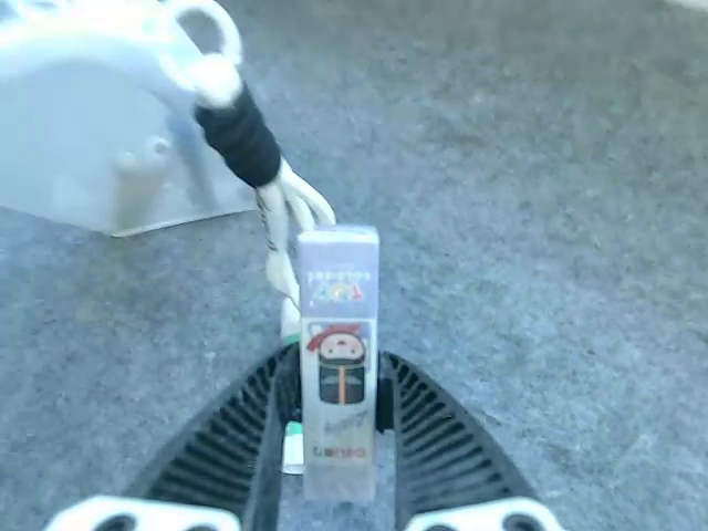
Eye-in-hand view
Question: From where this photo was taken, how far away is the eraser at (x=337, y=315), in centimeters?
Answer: 10.9 centimeters.

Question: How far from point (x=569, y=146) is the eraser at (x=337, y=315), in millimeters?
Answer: 242 millimeters.

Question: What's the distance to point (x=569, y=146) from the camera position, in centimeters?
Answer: 29.9 centimeters.

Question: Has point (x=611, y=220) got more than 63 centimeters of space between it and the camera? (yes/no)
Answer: No.

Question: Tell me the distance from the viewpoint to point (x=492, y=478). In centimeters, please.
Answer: 8.4 centimeters.

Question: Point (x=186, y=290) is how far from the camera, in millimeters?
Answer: 285 millimeters.

